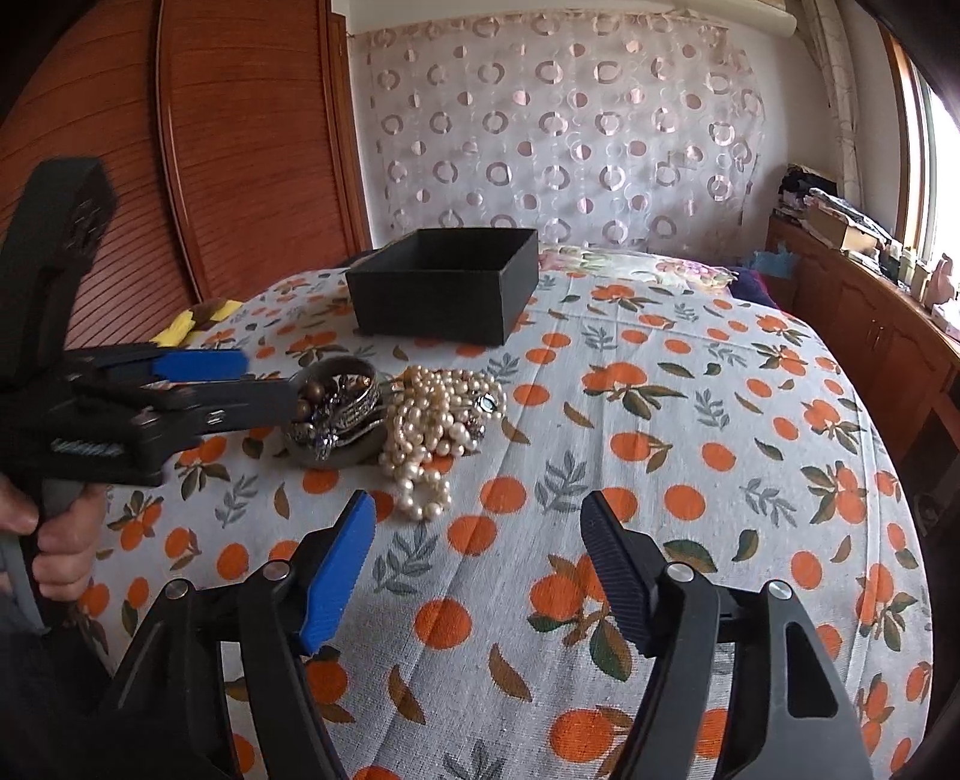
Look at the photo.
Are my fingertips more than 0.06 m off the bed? No
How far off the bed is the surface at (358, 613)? ~0.000 m
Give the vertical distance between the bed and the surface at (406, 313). ~0.023 m
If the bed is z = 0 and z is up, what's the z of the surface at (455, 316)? ~0.023 m
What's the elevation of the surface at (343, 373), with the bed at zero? ~0.029 m
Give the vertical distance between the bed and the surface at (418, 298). ~0.036 m
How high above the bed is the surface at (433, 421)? ~0.023 m
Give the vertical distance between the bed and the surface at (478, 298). ~0.038 m
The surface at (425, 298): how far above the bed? ~0.037 m
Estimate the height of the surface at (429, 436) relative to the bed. ~0.019 m
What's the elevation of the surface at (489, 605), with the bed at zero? ~0.000 m
